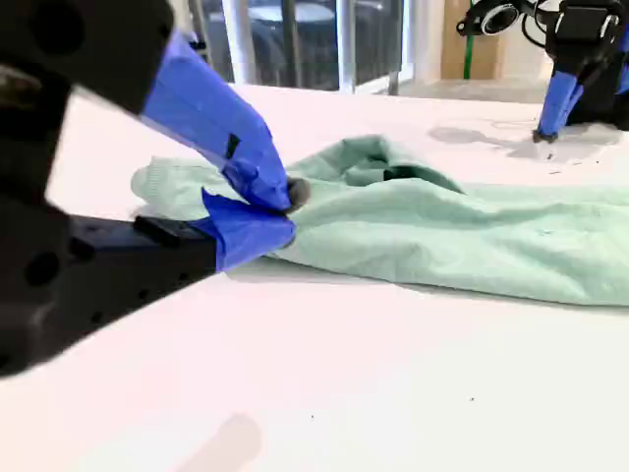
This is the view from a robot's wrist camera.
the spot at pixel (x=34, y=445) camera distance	139 mm.
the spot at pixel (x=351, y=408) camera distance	149 mm.
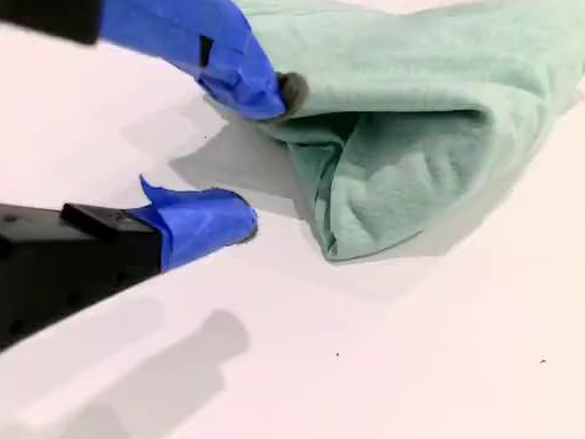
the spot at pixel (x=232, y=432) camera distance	140 mm.
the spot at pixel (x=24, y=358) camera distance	161 mm.
